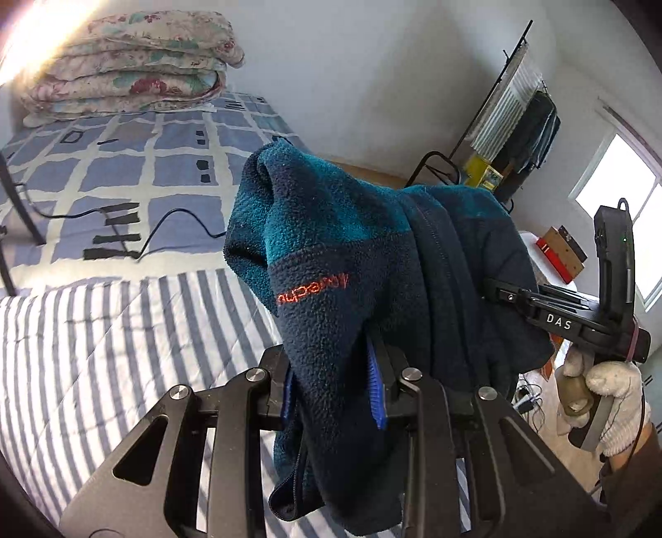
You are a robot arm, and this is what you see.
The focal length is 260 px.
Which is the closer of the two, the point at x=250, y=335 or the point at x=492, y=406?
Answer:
The point at x=492, y=406
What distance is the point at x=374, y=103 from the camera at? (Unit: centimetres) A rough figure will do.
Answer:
Roughly 127cm
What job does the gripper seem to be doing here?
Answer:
Handling or folding a garment
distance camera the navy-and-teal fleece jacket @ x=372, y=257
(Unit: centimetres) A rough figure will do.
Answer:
Roughly 11cm
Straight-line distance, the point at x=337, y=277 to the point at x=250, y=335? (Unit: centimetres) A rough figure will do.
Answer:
Roughly 20cm
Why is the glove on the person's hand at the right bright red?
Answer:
It isn't red; it's whitish.
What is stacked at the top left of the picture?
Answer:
It is a folded floral quilt or set of bedding.
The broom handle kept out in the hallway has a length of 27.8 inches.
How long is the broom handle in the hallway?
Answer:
The broom handle is 27.8 inches long.
